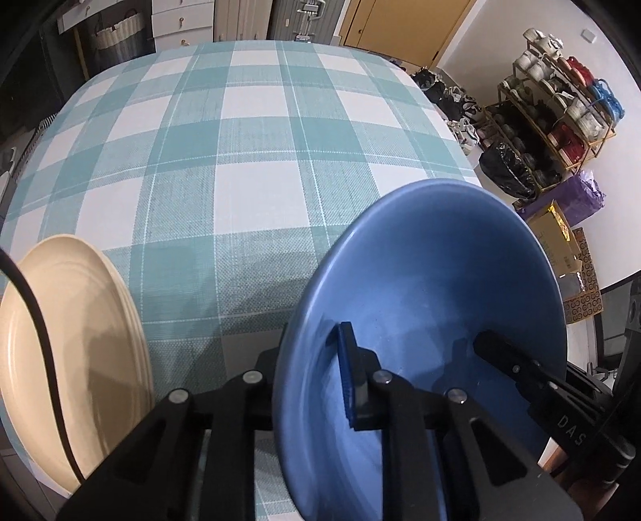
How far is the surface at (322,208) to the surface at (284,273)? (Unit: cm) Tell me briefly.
The 3D distance between the surface at (322,208) and the surface at (284,273) comes to 6.6 cm.
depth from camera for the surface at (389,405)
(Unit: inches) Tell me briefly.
From where the picture was taken, the surface at (389,405) is about 2.6 in away.
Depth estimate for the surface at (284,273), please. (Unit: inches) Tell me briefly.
Seen from the camera, the surface at (284,273) lies at a depth of 7.0 in.
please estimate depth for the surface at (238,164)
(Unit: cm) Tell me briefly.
From the viewpoint of this photo, the surface at (238,164) is 20.1 cm away.
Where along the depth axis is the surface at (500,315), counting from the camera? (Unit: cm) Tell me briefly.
The estimated depth of the surface at (500,315) from the camera is 13.0 cm.
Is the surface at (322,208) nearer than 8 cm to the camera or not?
no
